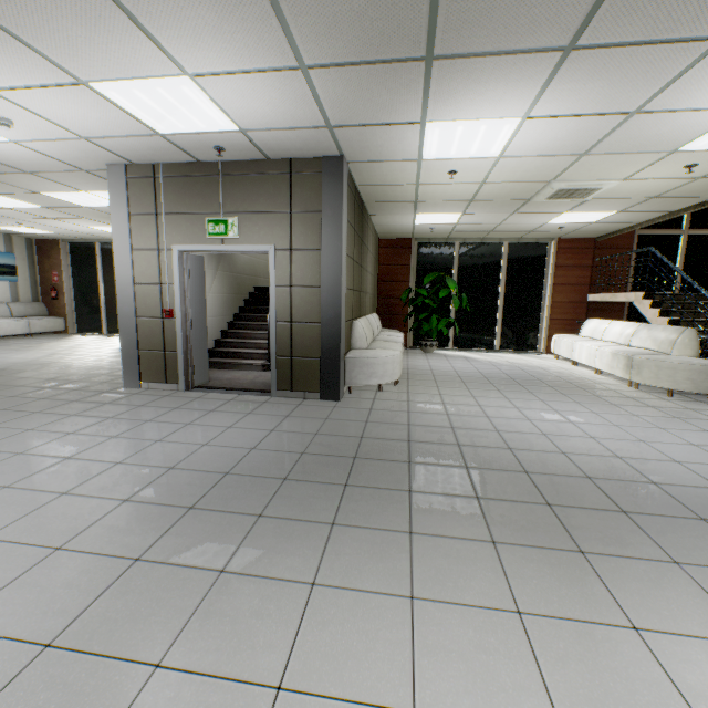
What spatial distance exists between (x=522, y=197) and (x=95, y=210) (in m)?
8.93

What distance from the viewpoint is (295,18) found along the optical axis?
2357mm

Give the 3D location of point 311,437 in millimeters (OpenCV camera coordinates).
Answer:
(-450, 882, 3738)

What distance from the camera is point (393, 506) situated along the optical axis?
2.52m

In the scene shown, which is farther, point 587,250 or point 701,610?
point 587,250

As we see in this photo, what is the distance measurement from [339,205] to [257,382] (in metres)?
3.21

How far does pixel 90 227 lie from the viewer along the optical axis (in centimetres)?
992

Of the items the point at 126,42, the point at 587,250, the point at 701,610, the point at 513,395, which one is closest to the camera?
the point at 701,610

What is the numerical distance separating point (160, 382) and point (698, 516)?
20.4ft

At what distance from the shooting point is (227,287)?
8188 mm

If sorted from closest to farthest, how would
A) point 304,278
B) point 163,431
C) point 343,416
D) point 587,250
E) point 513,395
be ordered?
point 163,431 < point 343,416 < point 304,278 < point 513,395 < point 587,250

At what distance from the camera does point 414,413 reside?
15.2 ft

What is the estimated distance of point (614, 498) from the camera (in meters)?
2.69

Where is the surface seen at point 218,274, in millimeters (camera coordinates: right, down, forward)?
(-2979, -1739, 7781)

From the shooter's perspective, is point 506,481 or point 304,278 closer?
point 506,481

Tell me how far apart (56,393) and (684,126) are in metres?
8.43

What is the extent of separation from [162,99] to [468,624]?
15.4 feet

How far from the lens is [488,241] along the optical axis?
10289 millimetres

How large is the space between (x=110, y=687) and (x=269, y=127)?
452 cm

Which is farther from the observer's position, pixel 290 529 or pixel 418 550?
pixel 290 529

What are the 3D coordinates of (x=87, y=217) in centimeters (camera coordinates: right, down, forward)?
(-649, -333, 863)

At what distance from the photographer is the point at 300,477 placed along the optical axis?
114 inches

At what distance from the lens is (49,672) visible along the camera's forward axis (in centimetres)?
137
